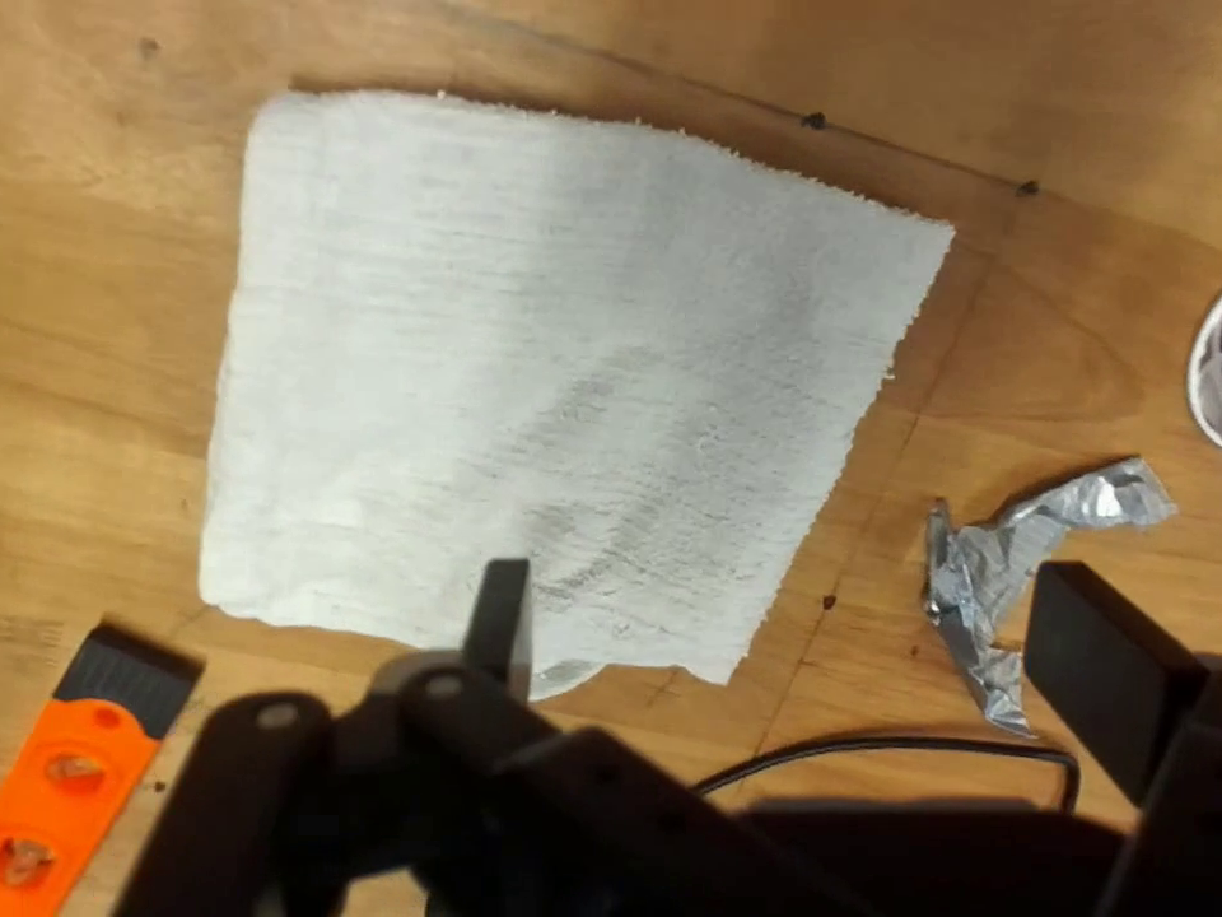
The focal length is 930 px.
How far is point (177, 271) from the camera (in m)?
0.277
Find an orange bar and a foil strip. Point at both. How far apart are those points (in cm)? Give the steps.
Orange bar: pixel (55, 815), depth ≈ 35.1 cm
Foil strip: pixel (969, 605), depth ≈ 34.2 cm
Gap in the image plane ≈ 34.9 cm
Depth gap = 35.1 − 34.2 = 0.9 cm
Total distance = √(gap in the image plane² + depth gap²) = √(34.9² + 0.9²) = 34.9 cm
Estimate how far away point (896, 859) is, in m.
0.088
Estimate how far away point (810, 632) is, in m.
0.350
